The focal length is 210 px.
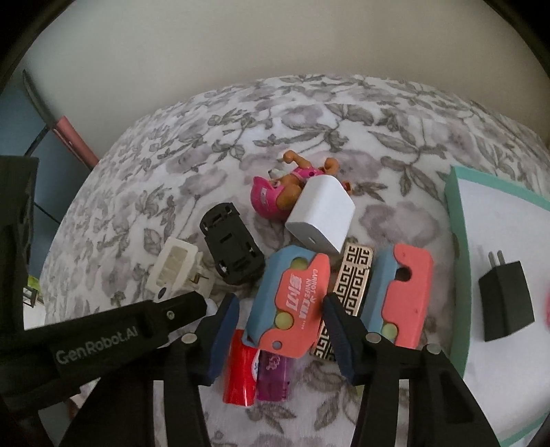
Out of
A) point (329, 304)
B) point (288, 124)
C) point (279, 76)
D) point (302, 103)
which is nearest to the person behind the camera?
point (329, 304)

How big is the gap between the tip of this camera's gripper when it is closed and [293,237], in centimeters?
5.6

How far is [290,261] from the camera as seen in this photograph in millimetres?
128

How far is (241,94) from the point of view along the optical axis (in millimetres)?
340

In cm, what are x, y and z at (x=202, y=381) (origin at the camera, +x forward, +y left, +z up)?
(6.1, 2.7, -5.0)

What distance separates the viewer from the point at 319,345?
0.11m

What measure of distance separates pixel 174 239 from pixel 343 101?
0.914 feet

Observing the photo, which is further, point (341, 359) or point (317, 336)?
point (317, 336)

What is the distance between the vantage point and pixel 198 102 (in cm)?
39.1

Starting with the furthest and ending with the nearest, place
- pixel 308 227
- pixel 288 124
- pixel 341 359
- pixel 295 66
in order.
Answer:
pixel 295 66 → pixel 288 124 → pixel 308 227 → pixel 341 359

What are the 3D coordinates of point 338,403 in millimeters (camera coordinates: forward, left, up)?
(102, -38, -103)

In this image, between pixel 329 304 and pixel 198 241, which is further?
pixel 198 241

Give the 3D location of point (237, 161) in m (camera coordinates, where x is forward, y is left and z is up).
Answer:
(0.229, 0.048, 0.093)

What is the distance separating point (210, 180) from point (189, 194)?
1.12 inches

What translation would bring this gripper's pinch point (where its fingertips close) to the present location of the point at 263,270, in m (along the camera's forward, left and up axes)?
(0.019, 0.012, 0.017)

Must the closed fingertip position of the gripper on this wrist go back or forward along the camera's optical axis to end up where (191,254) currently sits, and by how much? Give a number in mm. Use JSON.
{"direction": "forward", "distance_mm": 25}

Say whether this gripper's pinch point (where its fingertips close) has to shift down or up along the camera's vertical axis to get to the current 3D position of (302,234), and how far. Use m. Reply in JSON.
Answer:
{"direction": "up", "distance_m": 0.042}

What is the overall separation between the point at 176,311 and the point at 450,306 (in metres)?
0.18

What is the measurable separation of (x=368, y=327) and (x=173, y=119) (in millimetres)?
525

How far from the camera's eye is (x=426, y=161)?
0.16 metres

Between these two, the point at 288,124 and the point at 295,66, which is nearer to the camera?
the point at 288,124

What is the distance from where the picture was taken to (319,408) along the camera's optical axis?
0.10m

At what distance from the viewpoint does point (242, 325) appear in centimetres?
14.4

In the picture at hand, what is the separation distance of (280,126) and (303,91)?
0.12 m

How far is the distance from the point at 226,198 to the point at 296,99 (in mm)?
208

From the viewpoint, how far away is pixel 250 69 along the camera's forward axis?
363 millimetres

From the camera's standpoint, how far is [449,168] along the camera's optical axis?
15.4cm
